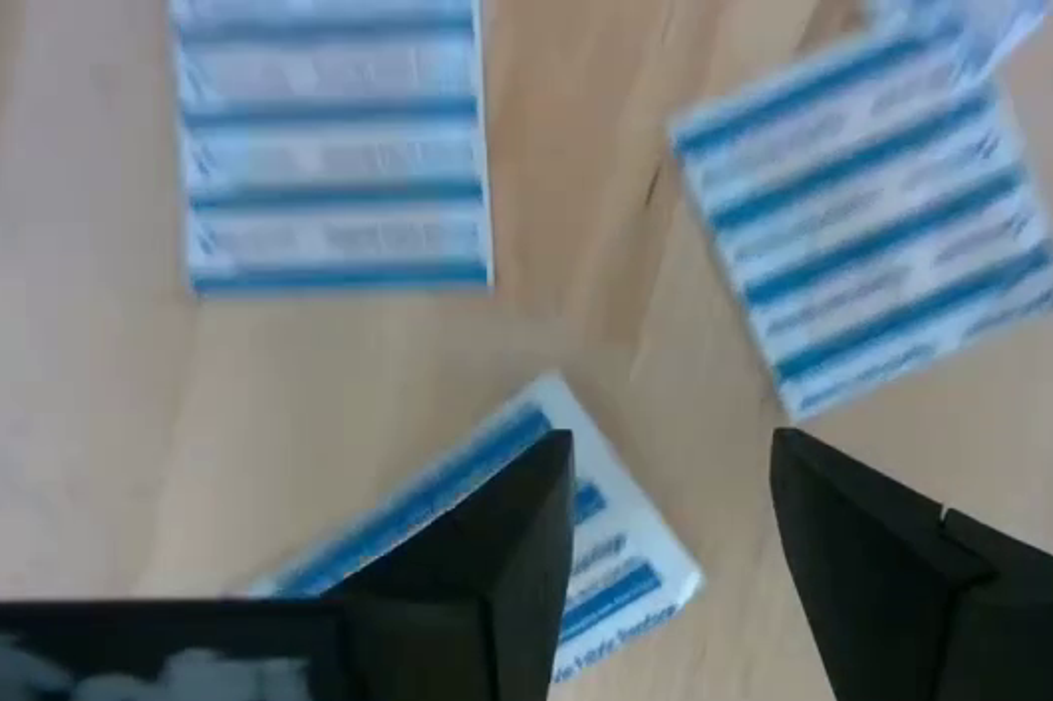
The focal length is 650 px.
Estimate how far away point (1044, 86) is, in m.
0.124
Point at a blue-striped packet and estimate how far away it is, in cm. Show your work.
Position in the image: (865, 195)
Edges: (807, 60), (941, 355)
Size in the image = sqrt((941 - 807)**2 + (355 - 60)**2) = 324 px
Actual size ~ 6.3 cm
Depth = focal length * actual size / size in the image = 650 * 6.3 / 324 = 12.6 cm
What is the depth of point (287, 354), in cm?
12.9
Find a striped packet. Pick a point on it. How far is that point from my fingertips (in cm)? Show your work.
Where the fingertips would meet: at (686, 463), depth ~ 10.9 cm
Striped packet: at (336, 155), depth ~ 12.7 cm
Ahead = object depth - fingertip depth = 12.7 - 10.9 = 1.8 cm
Right of the fingertips ~ -6.7 cm
Down from the fingertips ~ -5.7 cm
Distance = sqrt(ahead**2 + right**2 + down**2) = sqrt(1.8**2 + (-6.7)**2 + (-5.7)**2) = 9.0 cm
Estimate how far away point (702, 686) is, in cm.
13.2
